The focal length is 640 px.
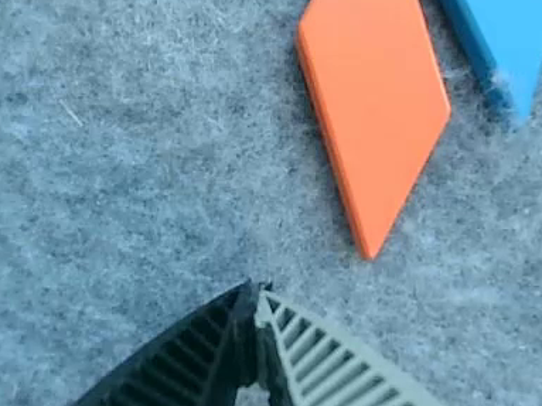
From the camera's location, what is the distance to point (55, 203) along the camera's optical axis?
12.9 centimetres

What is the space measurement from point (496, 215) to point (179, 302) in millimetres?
69

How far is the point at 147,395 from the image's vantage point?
9.6cm

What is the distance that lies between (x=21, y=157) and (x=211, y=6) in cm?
4.9

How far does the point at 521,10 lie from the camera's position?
0.130m

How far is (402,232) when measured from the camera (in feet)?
0.438

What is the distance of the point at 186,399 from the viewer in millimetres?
97

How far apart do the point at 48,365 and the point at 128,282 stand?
0.022m

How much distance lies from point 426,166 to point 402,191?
12mm

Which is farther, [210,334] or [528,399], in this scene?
[528,399]

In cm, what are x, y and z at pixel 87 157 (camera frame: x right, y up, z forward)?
(-3.7, 0.9, 13.0)

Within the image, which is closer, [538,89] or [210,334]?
[210,334]

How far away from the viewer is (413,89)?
0.127m

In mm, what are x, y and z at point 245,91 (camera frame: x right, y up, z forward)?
(-5, 23, 132)

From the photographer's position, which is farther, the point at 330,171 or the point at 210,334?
the point at 330,171

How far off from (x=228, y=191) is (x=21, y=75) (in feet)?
0.153

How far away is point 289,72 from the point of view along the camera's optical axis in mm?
133

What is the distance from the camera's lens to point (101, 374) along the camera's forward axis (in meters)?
0.128

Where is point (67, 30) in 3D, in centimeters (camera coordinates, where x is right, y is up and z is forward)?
(-4.1, 3.5, 13.0)

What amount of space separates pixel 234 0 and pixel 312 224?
49 millimetres

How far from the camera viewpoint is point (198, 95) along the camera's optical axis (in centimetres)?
13.2
